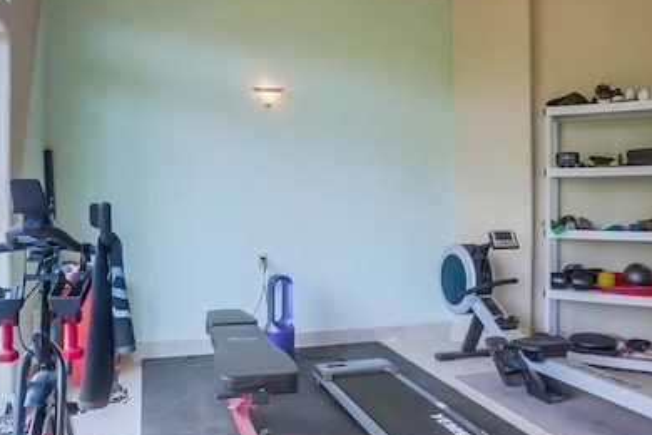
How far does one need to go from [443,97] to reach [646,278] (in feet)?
7.82

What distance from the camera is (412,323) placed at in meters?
5.64

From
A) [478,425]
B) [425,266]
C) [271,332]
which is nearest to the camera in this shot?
[478,425]

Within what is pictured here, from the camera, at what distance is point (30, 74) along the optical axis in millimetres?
4147

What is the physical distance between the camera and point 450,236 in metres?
5.70

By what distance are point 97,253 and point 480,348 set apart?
367cm

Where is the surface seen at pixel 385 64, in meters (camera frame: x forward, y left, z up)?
(5.50, -0.56, 1.43)

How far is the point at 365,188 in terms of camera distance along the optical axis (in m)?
5.48

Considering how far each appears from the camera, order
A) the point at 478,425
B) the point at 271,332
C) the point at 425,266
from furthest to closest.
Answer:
the point at 425,266, the point at 271,332, the point at 478,425

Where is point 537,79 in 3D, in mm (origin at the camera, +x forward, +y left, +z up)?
(5306, -1925, 1255)

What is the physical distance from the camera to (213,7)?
5.05m

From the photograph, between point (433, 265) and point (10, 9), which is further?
point (433, 265)

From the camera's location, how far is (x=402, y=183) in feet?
18.3

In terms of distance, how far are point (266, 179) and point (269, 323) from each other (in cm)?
124

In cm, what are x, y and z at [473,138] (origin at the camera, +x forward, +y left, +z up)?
(550, -139, 74)

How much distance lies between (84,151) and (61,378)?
2.94 metres

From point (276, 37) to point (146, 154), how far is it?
1.52 m

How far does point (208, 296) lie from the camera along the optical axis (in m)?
5.07

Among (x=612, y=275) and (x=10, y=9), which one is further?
(x=612, y=275)

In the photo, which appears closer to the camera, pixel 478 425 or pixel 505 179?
pixel 478 425

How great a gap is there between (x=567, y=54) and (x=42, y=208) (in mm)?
4675

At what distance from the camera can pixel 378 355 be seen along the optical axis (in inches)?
199

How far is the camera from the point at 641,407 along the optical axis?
121 inches
